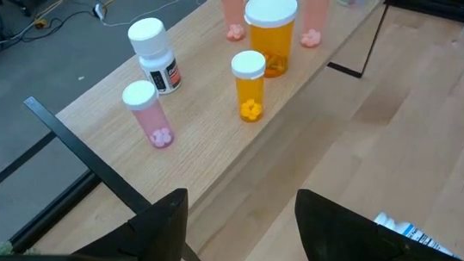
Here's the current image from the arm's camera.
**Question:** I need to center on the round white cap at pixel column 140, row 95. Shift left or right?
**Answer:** left

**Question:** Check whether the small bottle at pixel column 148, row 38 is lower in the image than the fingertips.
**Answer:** no

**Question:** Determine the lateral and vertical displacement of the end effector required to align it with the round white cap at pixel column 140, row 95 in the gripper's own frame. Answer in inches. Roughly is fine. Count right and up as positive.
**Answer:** (-3, 1)

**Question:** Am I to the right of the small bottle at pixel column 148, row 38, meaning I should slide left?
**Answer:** yes

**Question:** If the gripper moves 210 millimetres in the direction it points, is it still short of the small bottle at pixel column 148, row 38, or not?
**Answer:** no

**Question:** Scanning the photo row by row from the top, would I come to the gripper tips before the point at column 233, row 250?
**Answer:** yes

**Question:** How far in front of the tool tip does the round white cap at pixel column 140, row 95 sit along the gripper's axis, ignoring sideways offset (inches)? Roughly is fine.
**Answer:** 5

